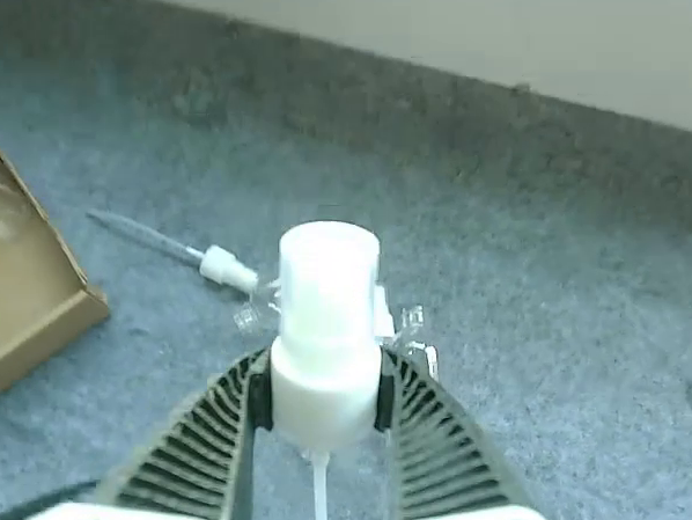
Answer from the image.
Between point (361,58) and the long tube located at (219,263), which is at greater depth? Reply in plain English. Point (361,58) is the more distant one.
What is the distance between the camera and point (540,294), in millimetres? Reply in plain English. The camera is 376 mm from point (540,294).
Is point (655,55) nearer to the point the photo was taken from than point (483,489)? True or false? false
